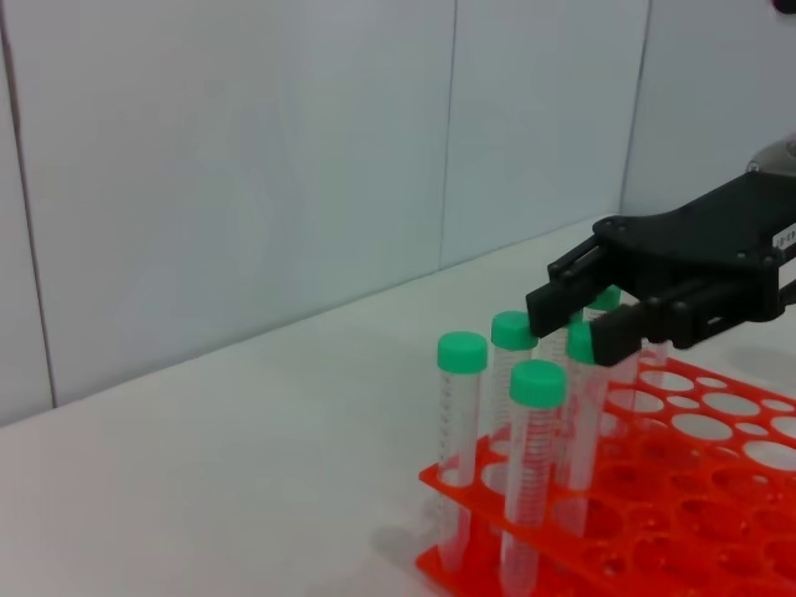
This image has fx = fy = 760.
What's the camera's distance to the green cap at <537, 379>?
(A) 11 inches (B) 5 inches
A
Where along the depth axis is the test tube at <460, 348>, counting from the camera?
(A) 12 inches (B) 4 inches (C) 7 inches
A
